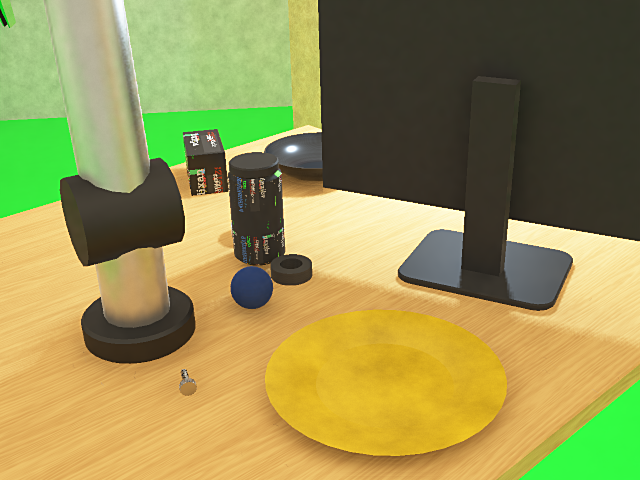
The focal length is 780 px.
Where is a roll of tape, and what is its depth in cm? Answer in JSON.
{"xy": [291, 269], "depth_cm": 110.1}
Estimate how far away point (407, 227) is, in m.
1.25
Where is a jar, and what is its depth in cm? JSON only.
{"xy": [256, 207], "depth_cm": 110.5}
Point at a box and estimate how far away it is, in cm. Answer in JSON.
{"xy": [205, 162], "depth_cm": 137.1}
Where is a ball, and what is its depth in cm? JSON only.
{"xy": [251, 287], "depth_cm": 101.1}
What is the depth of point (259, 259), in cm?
114.3
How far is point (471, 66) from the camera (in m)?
1.01
